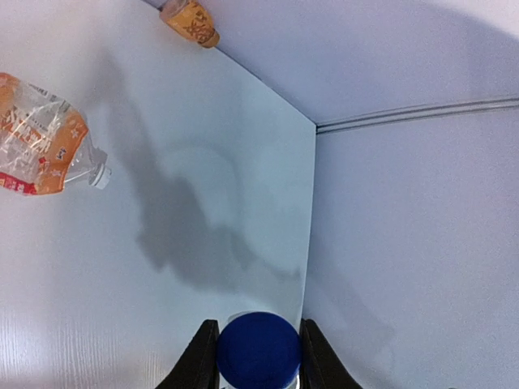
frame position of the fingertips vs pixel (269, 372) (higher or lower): Higher
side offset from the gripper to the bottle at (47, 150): Left 233 mm
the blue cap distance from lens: 84 mm
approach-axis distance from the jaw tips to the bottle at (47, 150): 176 mm
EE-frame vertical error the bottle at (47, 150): Up 25 mm
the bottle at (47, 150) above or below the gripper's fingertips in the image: Above
